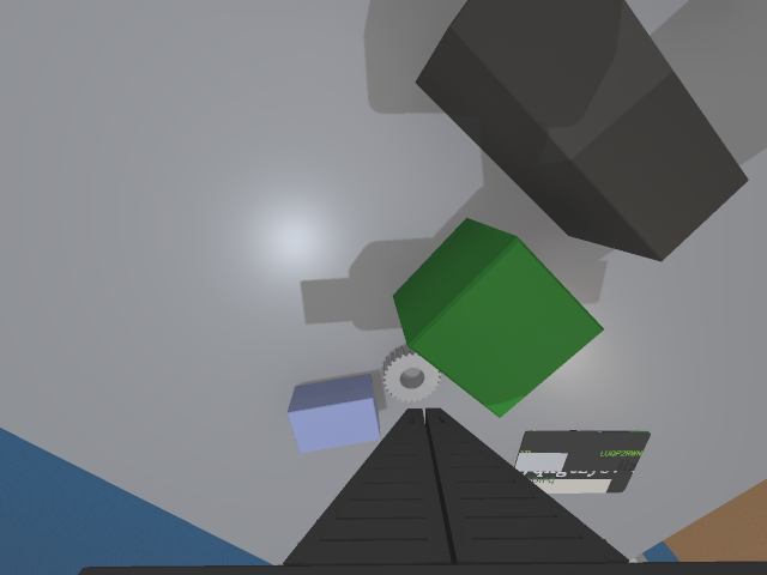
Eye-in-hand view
To point directly at the card at (580, 459), which way does the arm need to shift in the wrist camera view, upward or downward? Use a full sentence.
Answer:
To aim directly at the card at (580, 459), the end effector must shift, in its own camera frame, down.
Does the extended centerline of the gripper come within 4 centimeters of the block at (334, 413)? Yes or no?
Answer:
no
If I wanted my jaws lined up with the cube at (491, 315), how far would I slide sideways? Use a full sentence.
Answer:
Centering the tool tip on the cube at (491, 315) calls for a sideways translation of 2.4 centimeters right.
I want to know how far the card at (580, 459) is from the camera. Use a full sentence.
Answer:
From where the picture was taken, the card at (580, 459) is about 20.3 centimeters away.
Across and up/down, how far is the block at (584, 119) from where the TCP is pointing? Use a full sentence.
Answer:
Aiming the tool tip at the block at (584, 119) without moving forward requires 4.3 centimeters right and 8.9 centimeters up.
For the card at (580, 459), what's the left/right correction for the gripper? Use a full sentence.
Answer:
I need to move sideways to line up with the card at (580, 459), and the move is 11.5 centimeters right.
